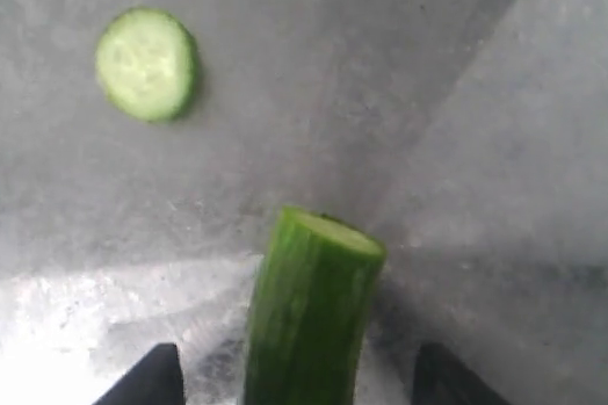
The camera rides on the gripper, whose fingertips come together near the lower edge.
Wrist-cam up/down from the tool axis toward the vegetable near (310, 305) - Up.
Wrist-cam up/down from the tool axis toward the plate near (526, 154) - Up.
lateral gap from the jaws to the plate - 53 millimetres right.
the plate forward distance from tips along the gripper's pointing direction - 32 millimetres.
